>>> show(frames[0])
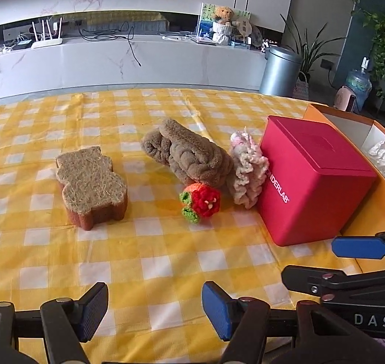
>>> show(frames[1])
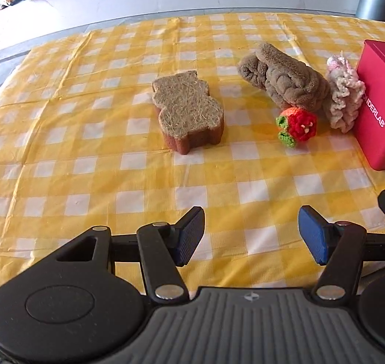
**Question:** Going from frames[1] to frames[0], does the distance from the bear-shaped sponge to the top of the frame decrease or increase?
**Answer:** increase

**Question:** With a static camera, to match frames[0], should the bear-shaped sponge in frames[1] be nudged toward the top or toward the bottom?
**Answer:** toward the bottom

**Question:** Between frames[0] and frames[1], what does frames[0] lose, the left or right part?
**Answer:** left

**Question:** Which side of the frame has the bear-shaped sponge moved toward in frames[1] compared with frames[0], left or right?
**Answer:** right

